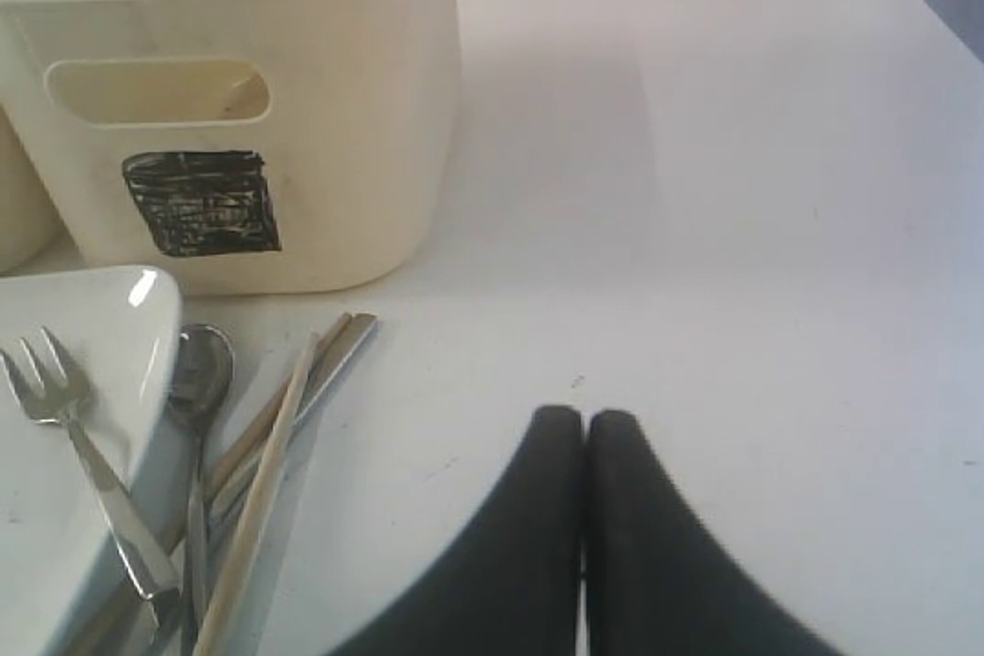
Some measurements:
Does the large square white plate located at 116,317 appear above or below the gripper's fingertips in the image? Above.
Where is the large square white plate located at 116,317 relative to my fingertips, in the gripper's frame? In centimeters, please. 17.8 centimetres to the left, 8.4 centimetres down, 21.9 centimetres forward.
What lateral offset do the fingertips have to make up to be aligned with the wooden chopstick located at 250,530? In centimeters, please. 10.3 centimetres to the left.
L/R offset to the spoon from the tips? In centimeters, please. 14.3 centimetres to the left.
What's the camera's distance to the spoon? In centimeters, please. 35.0 centimetres.
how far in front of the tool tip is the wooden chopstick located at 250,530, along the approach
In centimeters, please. 13.5 centimetres.
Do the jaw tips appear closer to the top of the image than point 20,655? Yes.
